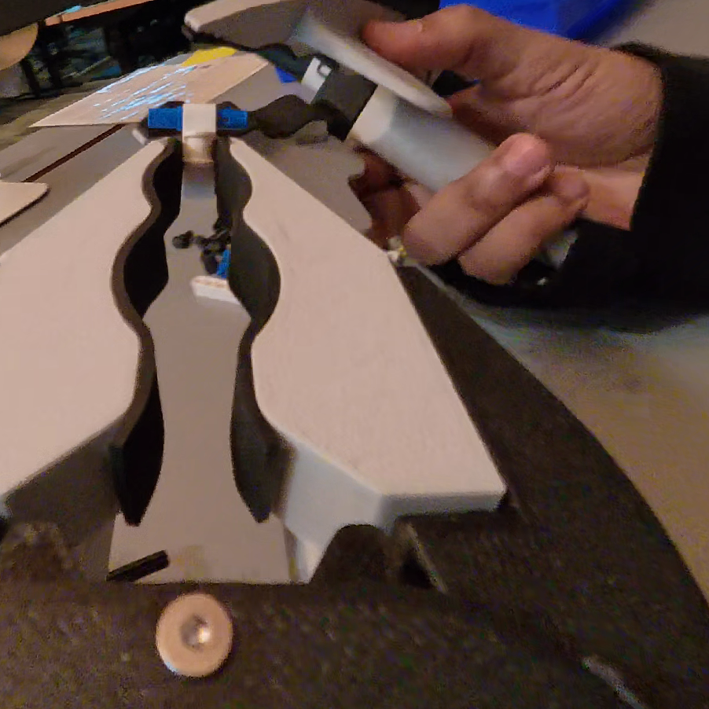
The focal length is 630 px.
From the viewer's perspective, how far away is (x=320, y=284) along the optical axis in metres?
0.093

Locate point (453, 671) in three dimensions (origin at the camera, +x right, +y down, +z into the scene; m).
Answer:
(0.006, 0.023, 0.058)

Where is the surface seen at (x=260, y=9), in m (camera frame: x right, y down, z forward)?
(-0.023, -0.088, 0.145)

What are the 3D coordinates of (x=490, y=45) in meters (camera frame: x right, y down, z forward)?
(0.042, -0.100, 0.200)

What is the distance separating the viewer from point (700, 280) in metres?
0.239

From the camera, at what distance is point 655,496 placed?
0.684 ft

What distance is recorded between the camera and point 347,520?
0.243 ft

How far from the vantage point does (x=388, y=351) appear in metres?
0.086

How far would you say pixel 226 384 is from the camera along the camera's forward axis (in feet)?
0.890

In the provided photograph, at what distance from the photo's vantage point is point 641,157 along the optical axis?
0.236m

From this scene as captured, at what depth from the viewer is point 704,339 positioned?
0.815 feet

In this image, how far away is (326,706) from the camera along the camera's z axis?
0.055 m
